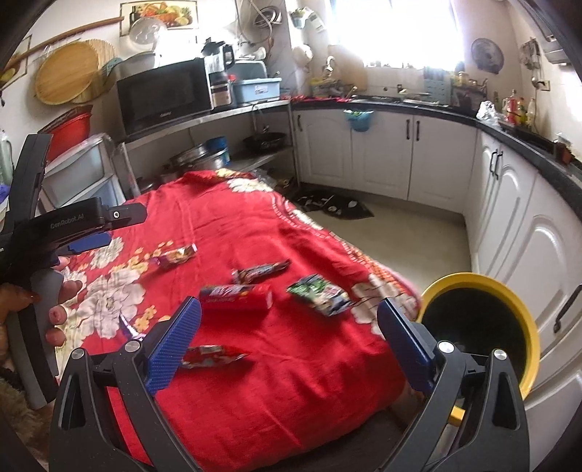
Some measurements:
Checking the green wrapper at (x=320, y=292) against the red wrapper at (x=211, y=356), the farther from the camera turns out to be the green wrapper.
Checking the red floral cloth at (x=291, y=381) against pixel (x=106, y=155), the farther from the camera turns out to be pixel (x=106, y=155).
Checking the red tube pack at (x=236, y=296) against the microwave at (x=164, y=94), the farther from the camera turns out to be the microwave.
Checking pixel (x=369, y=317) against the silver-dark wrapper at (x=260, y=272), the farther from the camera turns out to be the silver-dark wrapper at (x=260, y=272).
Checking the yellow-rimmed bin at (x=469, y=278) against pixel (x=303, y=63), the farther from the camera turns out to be pixel (x=303, y=63).
